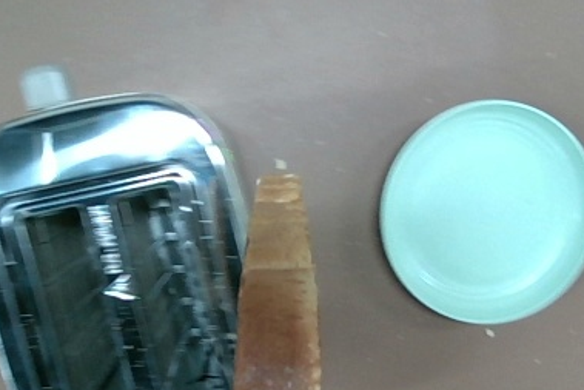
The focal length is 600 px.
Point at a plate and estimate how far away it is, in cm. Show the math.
Location: (490, 205)
Endpoints: (490, 100), (490, 322)
Span in the image = 322 − 100 = 222 px
Physical span ≈ 19.9 cm
Distance = focal length × physical span ÷ span in the image = 600 × 19.9 ÷ 222 = 53.8 cm
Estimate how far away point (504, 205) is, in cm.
54.5
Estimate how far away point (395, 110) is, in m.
0.530
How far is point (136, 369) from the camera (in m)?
0.351
